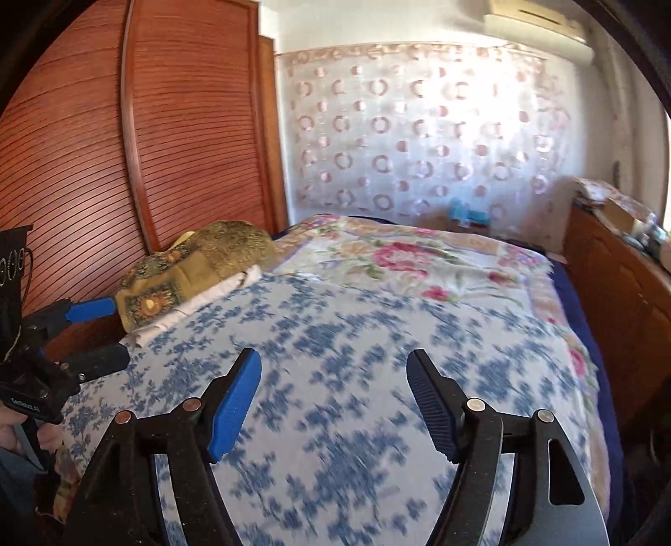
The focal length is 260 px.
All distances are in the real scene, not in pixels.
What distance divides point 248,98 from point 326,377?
3.960ft

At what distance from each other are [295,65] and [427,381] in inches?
90.57

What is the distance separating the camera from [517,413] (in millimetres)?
176

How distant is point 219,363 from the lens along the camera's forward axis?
258mm

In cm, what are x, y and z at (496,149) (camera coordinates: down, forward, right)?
(-93.6, 135.5, 110.3)

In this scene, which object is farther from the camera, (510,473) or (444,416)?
(510,473)

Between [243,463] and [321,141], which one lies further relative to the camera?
[321,141]

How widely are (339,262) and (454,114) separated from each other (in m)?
1.386

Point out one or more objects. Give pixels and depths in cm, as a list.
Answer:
- bedspread (343, 327): 30.1 cm
- golden cloth (197, 269): 34.7 cm

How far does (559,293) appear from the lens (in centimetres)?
74.9

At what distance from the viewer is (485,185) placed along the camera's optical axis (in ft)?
5.016

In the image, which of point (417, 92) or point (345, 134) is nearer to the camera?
point (417, 92)

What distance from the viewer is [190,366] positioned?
0.830 feet

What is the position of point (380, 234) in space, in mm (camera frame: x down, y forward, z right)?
(-248, 1230, 211)

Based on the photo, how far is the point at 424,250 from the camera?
1066 mm

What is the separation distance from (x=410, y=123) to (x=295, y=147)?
0.938m

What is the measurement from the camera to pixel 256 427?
0.196 meters

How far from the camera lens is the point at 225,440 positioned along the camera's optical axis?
0.225ft
